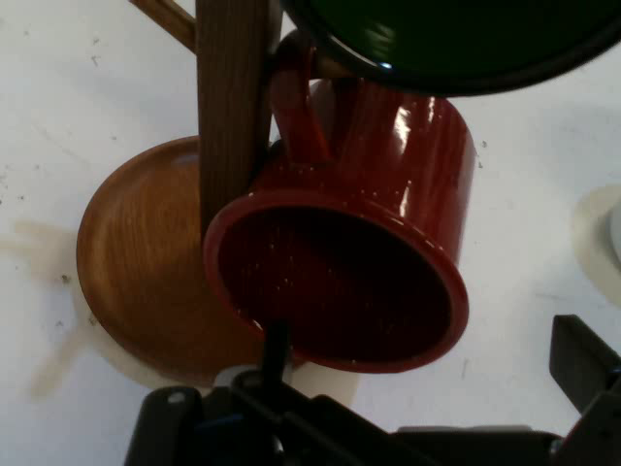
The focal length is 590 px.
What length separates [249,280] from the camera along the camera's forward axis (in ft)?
0.813

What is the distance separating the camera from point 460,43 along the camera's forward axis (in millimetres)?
129

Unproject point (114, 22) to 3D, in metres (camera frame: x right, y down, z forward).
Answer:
(-0.137, -0.146, 0.412)

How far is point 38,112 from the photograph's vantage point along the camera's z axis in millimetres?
357

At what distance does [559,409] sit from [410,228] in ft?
0.552

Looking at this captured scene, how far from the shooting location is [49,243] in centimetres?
30.8

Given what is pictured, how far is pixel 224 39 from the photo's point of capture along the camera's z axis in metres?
0.179

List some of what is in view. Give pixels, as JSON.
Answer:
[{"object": "red mug", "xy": [388, 233]}]

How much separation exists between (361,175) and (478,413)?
156 millimetres

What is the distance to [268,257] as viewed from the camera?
258mm

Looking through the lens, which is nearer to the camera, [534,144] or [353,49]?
[353,49]

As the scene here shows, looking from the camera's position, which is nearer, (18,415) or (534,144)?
(18,415)

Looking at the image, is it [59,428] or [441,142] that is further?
[59,428]

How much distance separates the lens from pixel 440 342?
213mm

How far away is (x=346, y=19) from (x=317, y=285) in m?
0.147

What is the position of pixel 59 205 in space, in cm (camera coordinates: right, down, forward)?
(-13.7, -1.5, 32.2)

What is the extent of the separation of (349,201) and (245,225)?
6.4cm

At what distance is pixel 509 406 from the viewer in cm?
29.1
